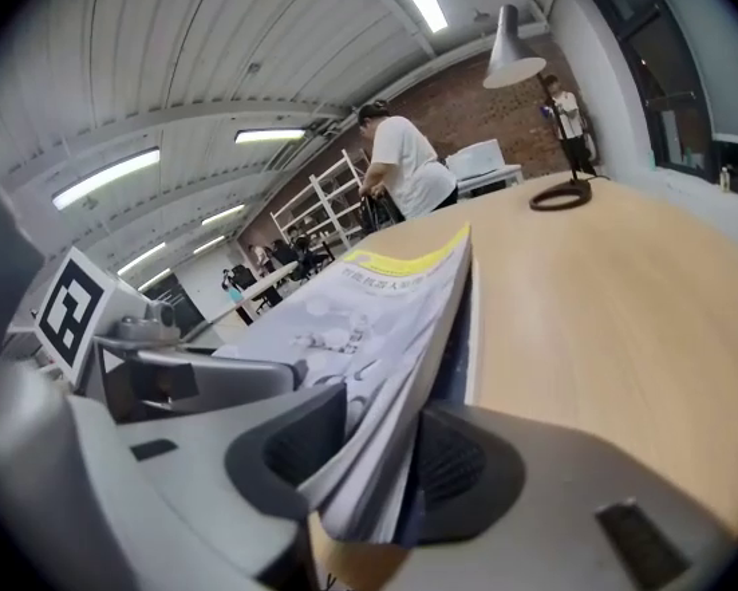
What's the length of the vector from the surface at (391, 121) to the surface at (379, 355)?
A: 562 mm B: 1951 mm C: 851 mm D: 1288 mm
D

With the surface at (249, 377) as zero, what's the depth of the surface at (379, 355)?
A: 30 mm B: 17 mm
A

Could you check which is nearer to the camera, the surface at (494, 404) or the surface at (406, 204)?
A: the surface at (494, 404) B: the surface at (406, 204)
A

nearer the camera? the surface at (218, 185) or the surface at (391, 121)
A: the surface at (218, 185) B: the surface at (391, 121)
B

